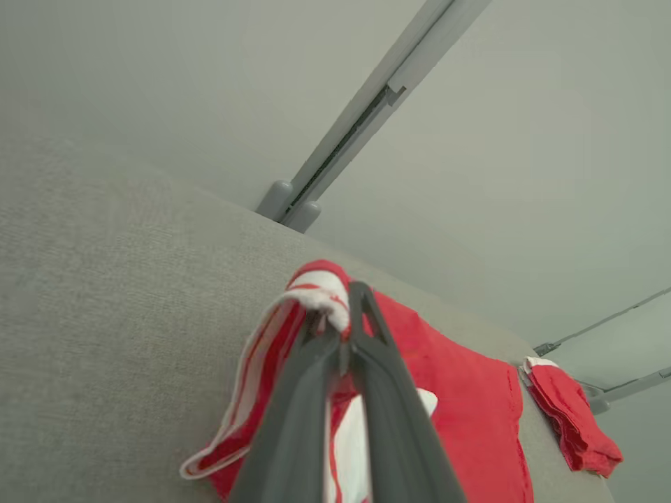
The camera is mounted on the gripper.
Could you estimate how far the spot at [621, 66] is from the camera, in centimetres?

51.1 centimetres

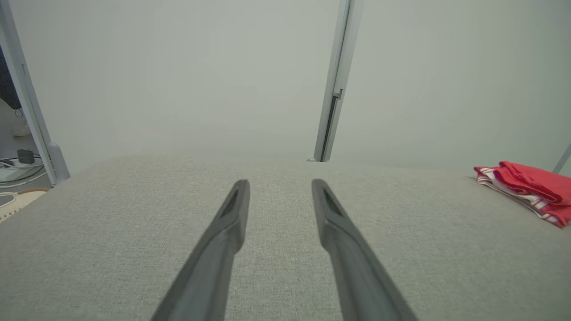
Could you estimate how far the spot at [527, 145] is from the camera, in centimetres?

81.2 centimetres

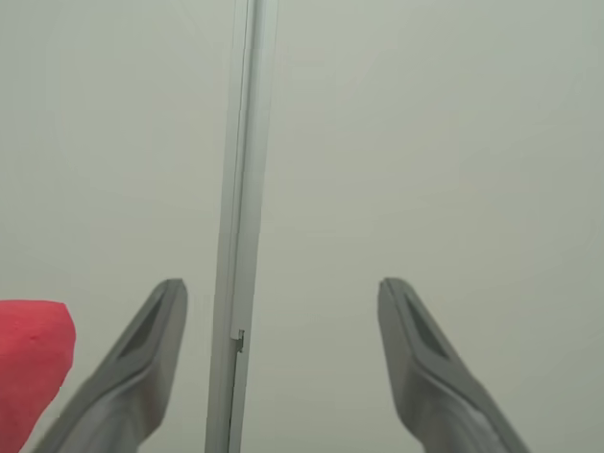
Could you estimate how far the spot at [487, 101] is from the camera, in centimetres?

65.8 centimetres

